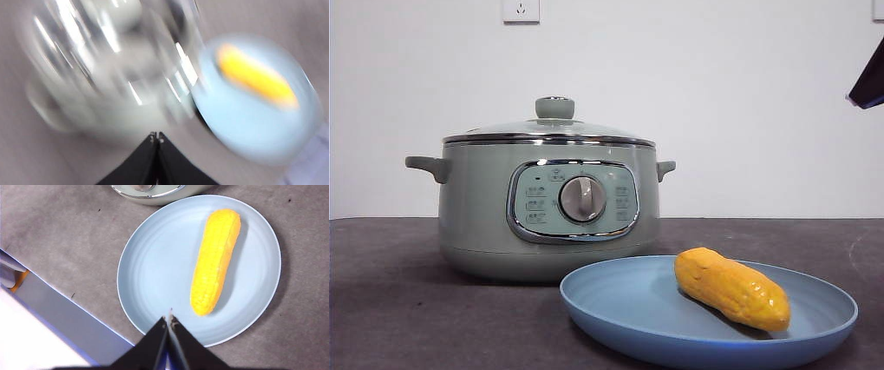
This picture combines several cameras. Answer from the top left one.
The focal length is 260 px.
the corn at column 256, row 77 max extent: 160 mm
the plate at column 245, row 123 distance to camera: 435 mm
